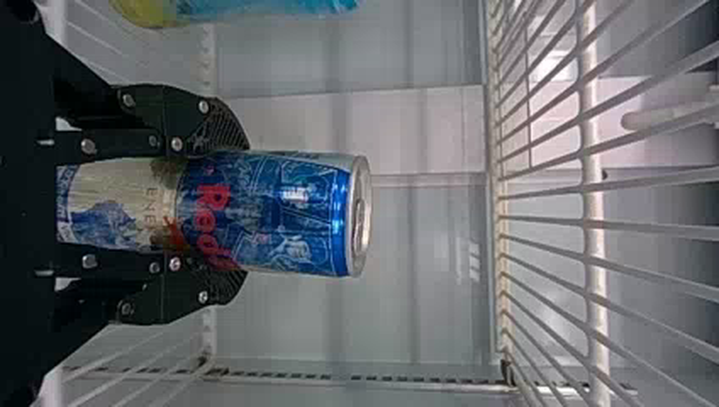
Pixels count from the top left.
**What is the Euclidean distance between the can seen at (280, 212) and the spot at (368, 78)? (Unit: cm)**
Roughly 27.2 cm

**From the camera's viewpoint, is the can seen at (280, 212) closer in than the spot at (546, 182)? Answer yes or no.**
Yes

**Is the spot at (275, 223) more in the foreground than the spot at (368, 78)? Answer yes or no.**
Yes

**how far away is the spot at (607, 195) from the camera in this shot
(Unit: cm)**
Roughly 34.8 cm

**Quick one: depth of the spot at (653, 328)? (Unit: cm)**
Roughly 12.8 cm

**How far away from the viewer does the spot at (431, 284) sit? (Unit: cm)**
Roughly 36.1 cm

